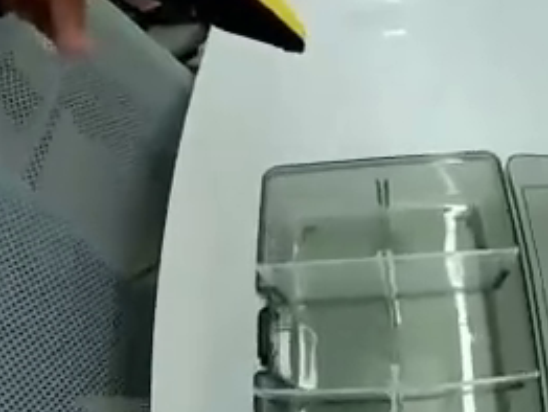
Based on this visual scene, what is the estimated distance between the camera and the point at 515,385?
0.548 ft

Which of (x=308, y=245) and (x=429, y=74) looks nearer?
(x=308, y=245)

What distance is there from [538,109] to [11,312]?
0.353 meters

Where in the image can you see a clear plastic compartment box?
[394,306]

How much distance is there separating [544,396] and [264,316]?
0.124 m

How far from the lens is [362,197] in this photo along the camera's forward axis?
23.4cm

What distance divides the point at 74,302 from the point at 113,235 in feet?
0.179

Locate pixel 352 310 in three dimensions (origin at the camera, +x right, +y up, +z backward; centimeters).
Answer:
(4.0, -5.4, -22.0)

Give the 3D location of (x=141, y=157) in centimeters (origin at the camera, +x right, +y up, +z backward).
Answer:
(-9.8, 3.6, -31.3)

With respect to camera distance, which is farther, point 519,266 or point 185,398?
point 185,398

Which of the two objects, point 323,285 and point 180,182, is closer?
point 323,285

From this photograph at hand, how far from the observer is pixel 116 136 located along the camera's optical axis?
299mm

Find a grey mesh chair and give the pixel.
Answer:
(28,369)

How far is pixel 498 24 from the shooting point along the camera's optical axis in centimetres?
29.9

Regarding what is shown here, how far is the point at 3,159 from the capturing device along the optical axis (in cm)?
23.5

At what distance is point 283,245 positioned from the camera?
0.806ft

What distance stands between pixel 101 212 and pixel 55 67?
103 mm

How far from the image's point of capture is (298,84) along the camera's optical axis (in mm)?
310

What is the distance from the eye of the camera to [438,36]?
304mm
